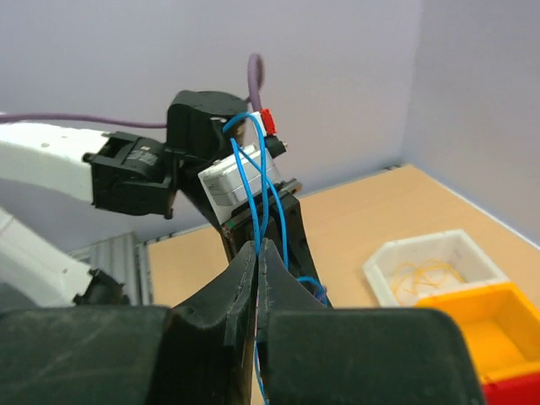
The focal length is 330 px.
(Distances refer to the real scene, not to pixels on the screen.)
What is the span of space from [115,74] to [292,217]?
1.597 ft

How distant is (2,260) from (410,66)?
0.861 meters

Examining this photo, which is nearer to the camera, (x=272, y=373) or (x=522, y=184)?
(x=272, y=373)

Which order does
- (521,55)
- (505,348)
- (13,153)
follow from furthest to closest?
(521,55) > (505,348) > (13,153)

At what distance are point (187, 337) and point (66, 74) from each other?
65.7cm

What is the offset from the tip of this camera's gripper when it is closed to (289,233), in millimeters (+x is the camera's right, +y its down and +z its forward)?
(20, 4, 125)

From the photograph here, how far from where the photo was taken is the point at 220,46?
0.618m

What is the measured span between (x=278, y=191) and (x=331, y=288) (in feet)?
1.227

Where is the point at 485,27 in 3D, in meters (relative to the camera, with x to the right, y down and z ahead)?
(0.391, -0.324, 0.602)

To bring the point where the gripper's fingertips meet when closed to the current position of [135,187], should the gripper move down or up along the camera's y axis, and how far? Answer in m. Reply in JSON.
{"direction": "up", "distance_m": 0.035}

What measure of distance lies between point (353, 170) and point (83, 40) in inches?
26.25

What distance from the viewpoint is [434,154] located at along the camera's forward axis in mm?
821

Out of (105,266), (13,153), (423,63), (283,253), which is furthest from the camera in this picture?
(423,63)

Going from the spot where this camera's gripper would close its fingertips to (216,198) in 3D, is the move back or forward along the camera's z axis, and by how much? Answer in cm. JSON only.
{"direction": "forward", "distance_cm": 8.7}

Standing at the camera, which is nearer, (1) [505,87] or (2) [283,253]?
(2) [283,253]

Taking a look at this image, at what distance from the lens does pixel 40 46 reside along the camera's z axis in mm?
521

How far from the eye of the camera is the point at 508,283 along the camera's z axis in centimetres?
47.8

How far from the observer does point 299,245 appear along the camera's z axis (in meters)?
0.283

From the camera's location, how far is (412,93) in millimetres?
827

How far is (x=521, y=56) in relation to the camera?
1.831 feet

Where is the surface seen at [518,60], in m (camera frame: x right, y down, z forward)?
(0.424, -0.248, 0.566)

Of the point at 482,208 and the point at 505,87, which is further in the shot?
the point at 482,208

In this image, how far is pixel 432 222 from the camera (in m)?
0.708

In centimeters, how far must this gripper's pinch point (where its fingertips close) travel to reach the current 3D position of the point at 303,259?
14.2

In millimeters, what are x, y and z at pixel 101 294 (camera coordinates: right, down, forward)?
(-241, 126, 469)

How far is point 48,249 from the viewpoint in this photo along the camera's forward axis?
0.429 metres

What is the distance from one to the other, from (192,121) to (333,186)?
61.5cm
